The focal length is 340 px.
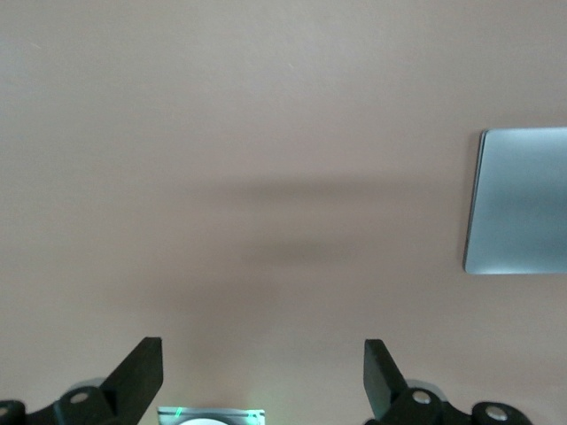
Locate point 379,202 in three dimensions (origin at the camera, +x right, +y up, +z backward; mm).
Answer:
(131, 20, -482)

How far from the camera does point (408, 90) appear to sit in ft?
1.43

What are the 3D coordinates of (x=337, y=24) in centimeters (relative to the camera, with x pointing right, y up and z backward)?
(6.2, 23.4, -41.4)

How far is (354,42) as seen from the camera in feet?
1.38

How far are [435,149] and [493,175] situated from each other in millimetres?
89

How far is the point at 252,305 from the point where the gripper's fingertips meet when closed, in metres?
0.39

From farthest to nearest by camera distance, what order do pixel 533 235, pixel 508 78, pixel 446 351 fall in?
pixel 446 351 > pixel 533 235 > pixel 508 78

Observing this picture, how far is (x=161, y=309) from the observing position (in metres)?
0.55

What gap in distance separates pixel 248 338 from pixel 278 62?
41.8cm

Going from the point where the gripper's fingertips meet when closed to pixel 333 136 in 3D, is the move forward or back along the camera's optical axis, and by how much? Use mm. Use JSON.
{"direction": "forward", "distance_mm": 292}

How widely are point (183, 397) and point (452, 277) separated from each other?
1.629 ft

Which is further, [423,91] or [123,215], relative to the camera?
[123,215]

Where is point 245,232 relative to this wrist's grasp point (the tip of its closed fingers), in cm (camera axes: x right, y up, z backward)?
(-4.9, 3.9, -33.9)

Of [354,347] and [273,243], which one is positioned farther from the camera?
[354,347]

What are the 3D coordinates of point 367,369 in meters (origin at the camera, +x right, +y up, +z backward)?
(0.034, -0.064, -0.143)

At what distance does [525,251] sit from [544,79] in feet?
0.77

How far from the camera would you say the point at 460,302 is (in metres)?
0.53

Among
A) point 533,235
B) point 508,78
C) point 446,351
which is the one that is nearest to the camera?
point 508,78

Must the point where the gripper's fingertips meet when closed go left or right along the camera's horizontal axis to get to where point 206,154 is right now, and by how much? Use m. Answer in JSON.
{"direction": "left", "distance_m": 0.098}

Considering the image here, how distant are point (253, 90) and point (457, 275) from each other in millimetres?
397

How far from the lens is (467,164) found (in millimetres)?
461

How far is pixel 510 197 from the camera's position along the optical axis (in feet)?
1.54

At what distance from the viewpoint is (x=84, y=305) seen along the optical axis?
0.55 meters

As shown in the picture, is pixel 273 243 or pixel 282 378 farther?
pixel 282 378

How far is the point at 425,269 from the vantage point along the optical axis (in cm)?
51.1

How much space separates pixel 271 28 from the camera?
0.42 m

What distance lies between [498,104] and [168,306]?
1.818ft
